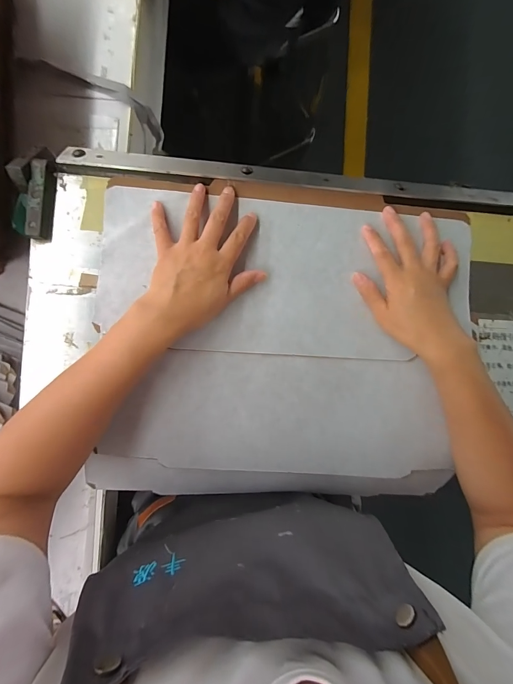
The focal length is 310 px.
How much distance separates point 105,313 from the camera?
0.330 meters

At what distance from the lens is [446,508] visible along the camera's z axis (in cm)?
44.6

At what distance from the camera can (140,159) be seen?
35.5 cm

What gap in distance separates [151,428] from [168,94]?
838 millimetres

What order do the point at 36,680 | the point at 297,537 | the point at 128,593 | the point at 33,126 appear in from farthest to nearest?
the point at 33,126, the point at 297,537, the point at 128,593, the point at 36,680

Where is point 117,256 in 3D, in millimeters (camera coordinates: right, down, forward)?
(-152, -94, 343)

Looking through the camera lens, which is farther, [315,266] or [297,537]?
[315,266]

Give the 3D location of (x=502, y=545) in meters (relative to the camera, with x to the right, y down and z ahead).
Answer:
(0.219, 0.181, 0.279)

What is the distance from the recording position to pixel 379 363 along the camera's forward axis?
14.29 inches

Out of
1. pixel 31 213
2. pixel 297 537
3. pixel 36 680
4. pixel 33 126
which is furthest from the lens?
pixel 33 126

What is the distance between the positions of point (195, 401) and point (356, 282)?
0.745 feet

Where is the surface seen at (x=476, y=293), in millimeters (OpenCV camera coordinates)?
(266, -58, 378)

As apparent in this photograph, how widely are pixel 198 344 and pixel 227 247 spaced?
109 millimetres

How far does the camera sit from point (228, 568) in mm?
249

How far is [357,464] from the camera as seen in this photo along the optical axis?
35.9 cm

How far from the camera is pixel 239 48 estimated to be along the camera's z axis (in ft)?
2.411

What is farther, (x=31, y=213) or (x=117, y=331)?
(x=31, y=213)

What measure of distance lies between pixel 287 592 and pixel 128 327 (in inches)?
9.64

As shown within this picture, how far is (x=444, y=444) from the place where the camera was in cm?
36.5

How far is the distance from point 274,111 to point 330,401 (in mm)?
1109

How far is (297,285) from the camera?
1.181 ft

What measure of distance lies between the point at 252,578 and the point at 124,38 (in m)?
0.694

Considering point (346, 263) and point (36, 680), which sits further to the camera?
point (346, 263)
